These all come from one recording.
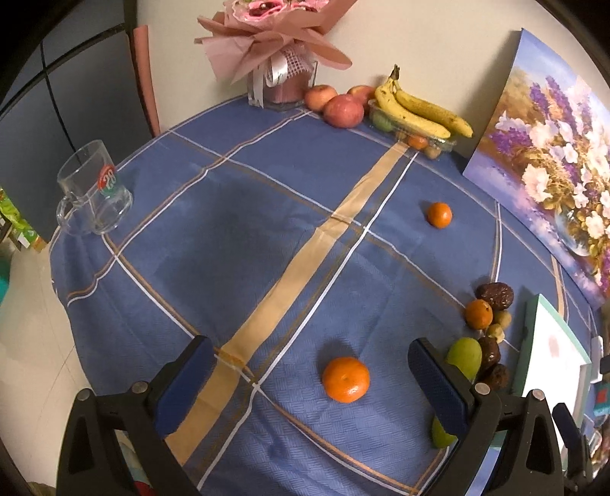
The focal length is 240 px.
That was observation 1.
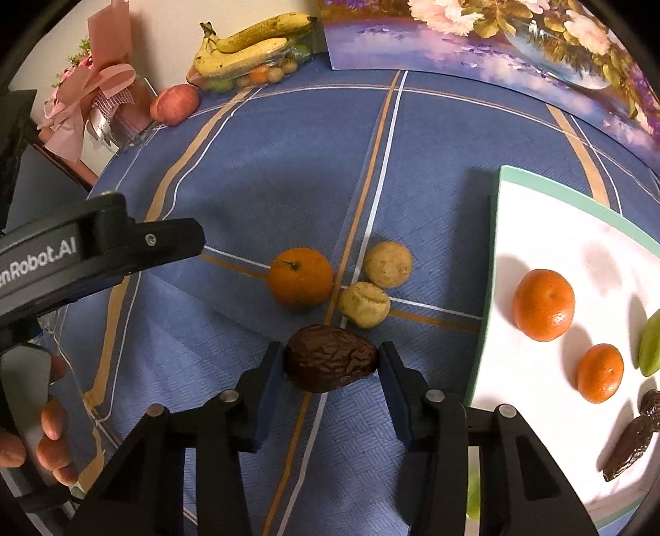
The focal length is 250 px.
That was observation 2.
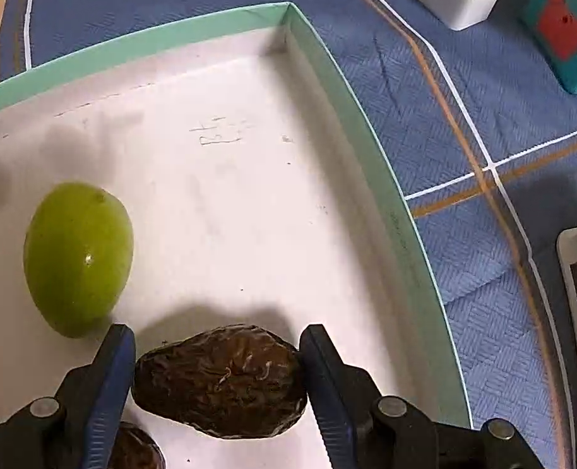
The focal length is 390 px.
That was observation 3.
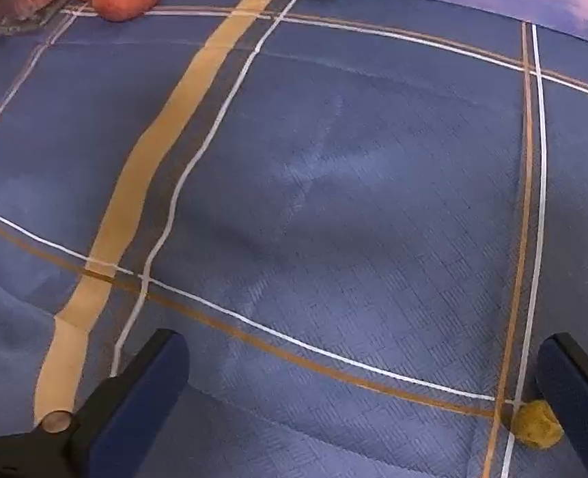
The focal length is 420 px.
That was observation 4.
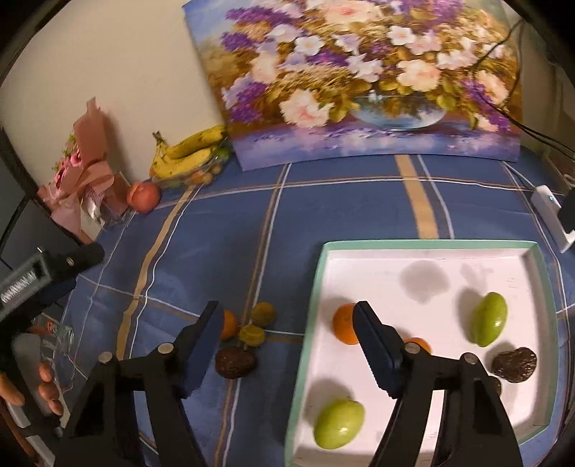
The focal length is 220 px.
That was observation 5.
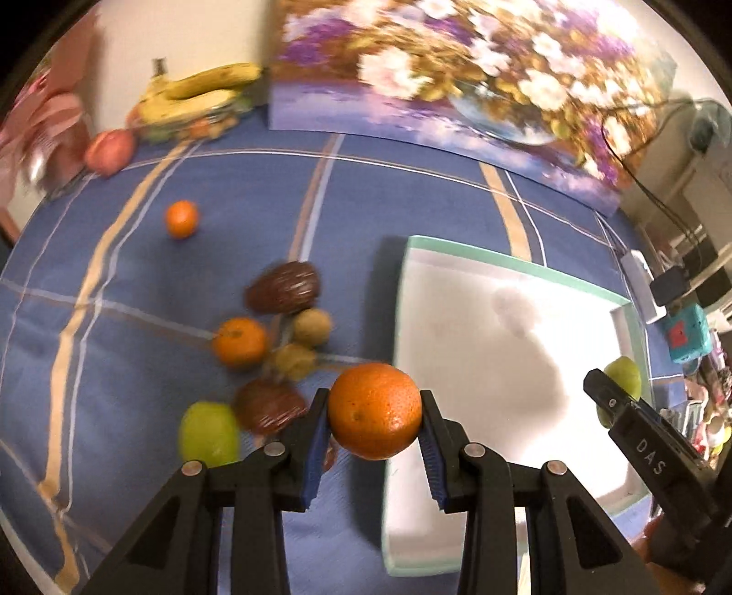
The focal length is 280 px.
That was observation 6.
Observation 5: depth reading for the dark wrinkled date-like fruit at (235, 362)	0.189m
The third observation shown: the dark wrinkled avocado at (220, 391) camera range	0.099m
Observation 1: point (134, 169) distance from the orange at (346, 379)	0.445m
